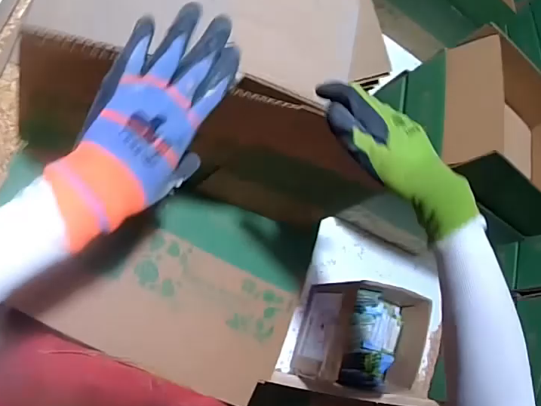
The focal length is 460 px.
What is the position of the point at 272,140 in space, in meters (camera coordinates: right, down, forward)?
(0.003, -0.065, 0.492)

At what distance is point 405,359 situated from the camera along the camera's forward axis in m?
0.696

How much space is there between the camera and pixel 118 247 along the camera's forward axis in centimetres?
56.6

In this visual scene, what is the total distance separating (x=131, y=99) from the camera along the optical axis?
31.8 centimetres

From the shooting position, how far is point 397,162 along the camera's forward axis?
38.8 centimetres

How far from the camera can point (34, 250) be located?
0.284 metres

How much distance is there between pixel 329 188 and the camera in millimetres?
662

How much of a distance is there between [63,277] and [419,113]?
518 millimetres

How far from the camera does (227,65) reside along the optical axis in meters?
0.354

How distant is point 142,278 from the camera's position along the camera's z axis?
1.875 ft

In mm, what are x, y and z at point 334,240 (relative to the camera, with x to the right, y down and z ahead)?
(111, 63, 779)

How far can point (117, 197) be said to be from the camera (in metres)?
0.319

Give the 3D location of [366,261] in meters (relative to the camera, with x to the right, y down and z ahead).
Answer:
(0.176, 0.105, 0.813)
